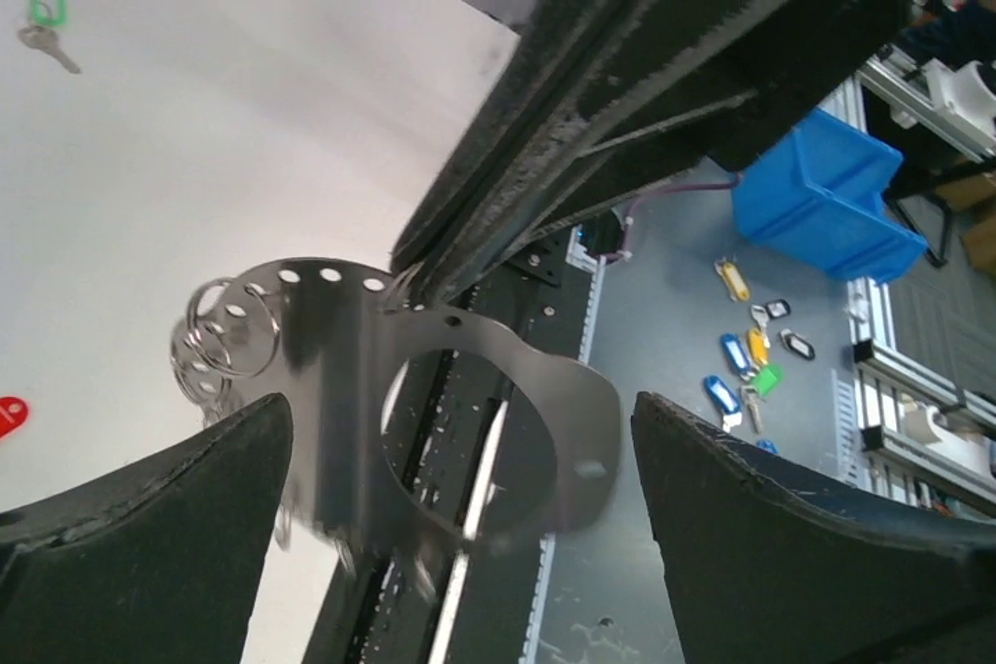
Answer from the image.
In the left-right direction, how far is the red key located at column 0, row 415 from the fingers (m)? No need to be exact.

Left: 0.29 meters.

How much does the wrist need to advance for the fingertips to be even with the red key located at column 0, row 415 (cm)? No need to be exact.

12 centimeters.

